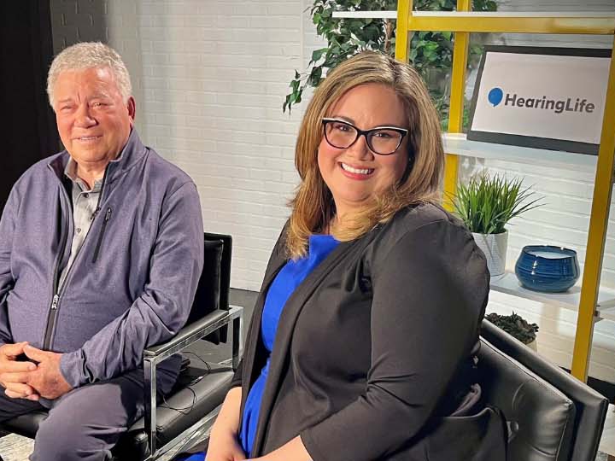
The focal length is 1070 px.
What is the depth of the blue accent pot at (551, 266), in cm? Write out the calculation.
Endpoints: (514, 269), (580, 270)
True size ~ 10.9 cm
Size in pixels = sqrt((580 - 514)**2 + (270 - 269)**2) = 66 px
Depth = focal length * true size / size in pixels = 1070 * 10.9 / 66 = 176.7 cm
